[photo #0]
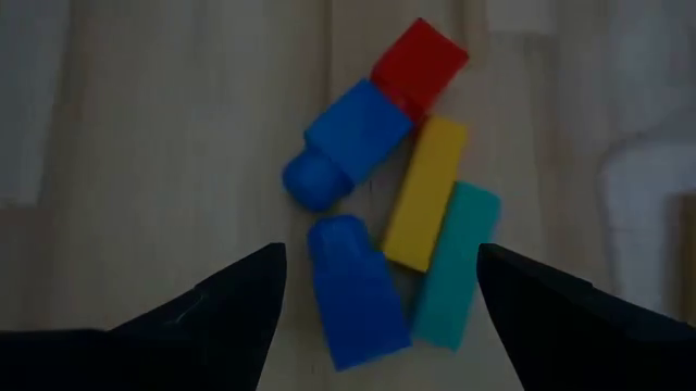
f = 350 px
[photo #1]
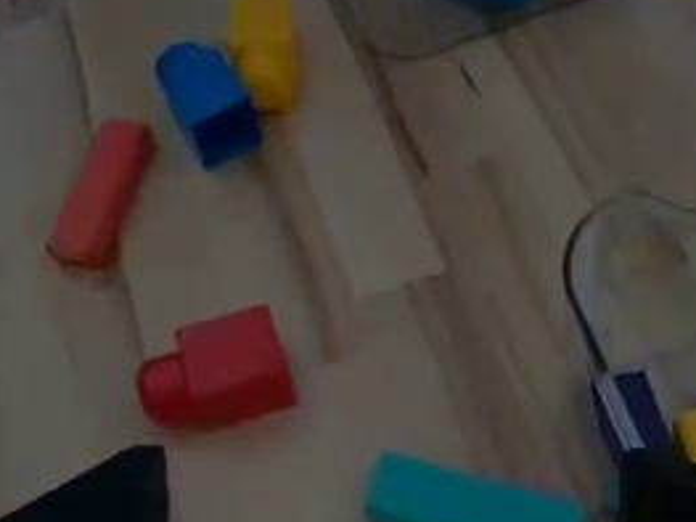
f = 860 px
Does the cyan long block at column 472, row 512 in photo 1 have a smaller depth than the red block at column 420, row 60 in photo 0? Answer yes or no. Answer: No.
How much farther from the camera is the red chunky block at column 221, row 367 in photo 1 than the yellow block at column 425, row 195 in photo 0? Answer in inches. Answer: 6.3 inches.
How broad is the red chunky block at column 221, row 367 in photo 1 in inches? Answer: Around 2.3 inches.
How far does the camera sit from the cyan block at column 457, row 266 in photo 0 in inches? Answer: Around 6.4 inches.
